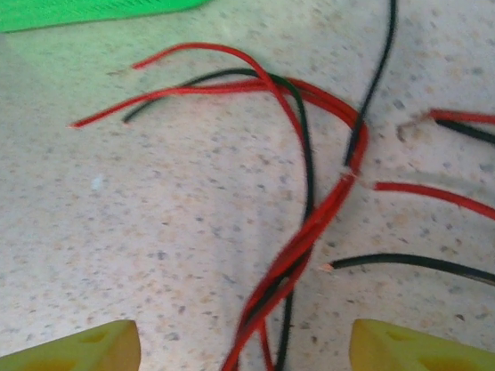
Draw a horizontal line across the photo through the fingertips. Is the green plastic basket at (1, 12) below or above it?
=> above
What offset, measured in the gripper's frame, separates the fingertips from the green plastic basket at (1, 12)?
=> left by 19.4 cm, up by 9.2 cm, forward by 25.0 cm
